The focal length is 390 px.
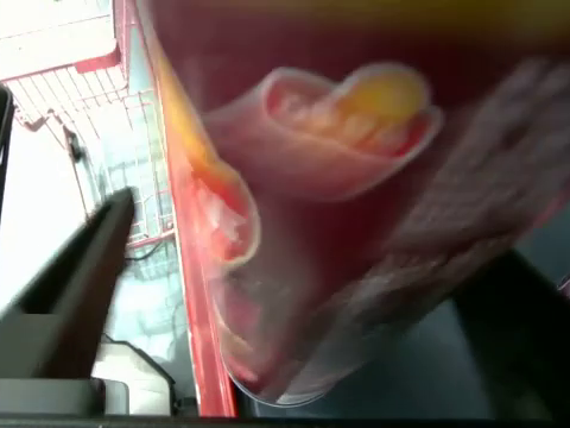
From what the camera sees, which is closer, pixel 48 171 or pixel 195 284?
pixel 195 284

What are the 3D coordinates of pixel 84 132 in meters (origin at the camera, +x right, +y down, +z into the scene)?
(-0.744, -0.303, 1.372)

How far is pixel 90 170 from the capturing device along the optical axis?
1.31 meters

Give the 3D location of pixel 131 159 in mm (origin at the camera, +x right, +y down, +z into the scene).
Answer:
(-555, -195, 1349)

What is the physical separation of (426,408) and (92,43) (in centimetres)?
72.3

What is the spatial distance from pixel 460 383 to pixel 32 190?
1388 mm

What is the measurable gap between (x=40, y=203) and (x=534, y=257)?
4.430 feet

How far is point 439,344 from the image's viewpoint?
21.5cm

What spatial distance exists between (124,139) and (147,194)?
0.865ft

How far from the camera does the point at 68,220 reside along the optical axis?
119.1 centimetres

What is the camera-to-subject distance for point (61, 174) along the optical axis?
1246 mm

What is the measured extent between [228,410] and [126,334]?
1.04m

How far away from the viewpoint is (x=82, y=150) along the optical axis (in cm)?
133.8

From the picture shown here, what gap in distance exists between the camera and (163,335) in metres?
1.10

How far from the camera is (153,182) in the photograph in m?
1.31

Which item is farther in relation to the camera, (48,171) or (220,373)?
(48,171)

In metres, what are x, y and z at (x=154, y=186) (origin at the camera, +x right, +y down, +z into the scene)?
(-0.450, -0.096, 1.301)

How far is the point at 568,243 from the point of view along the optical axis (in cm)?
25.5

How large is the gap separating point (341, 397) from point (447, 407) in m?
0.05

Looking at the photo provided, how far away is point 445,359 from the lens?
21.1 centimetres
